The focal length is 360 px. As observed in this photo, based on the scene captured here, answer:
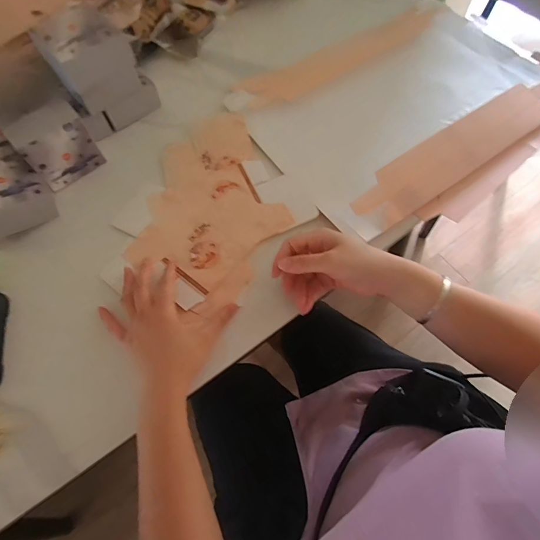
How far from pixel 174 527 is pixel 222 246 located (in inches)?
11.76

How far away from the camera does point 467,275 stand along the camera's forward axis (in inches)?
47.87

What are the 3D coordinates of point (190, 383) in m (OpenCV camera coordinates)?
(-0.084, 0.121, 0.386)

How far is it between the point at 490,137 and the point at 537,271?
921 mm

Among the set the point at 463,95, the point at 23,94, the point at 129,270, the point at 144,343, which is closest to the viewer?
the point at 144,343

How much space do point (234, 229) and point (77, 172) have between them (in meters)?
0.245

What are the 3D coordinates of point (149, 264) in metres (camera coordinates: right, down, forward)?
(-0.153, -0.008, 0.456)

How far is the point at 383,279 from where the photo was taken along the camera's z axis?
0.398 m

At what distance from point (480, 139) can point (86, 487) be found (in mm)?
1406

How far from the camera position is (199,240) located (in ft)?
1.551

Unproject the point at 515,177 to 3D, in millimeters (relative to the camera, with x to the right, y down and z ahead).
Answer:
(908, -341, 1297)

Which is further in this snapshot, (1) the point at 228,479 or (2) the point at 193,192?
(1) the point at 228,479

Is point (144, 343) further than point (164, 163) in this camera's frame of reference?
No

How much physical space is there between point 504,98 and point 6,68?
696mm

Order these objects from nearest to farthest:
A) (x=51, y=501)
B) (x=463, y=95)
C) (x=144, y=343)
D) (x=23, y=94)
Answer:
1. (x=144, y=343)
2. (x=23, y=94)
3. (x=463, y=95)
4. (x=51, y=501)

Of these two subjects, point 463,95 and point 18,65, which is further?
point 463,95

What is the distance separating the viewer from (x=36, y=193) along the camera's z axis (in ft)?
1.500

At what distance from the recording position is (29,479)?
37.6 cm

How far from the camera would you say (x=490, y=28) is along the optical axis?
152.9 cm

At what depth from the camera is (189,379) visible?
0.387 meters

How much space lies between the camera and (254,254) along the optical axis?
465 mm

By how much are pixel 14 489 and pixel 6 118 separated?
0.467m

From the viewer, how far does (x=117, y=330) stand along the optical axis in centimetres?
42.1
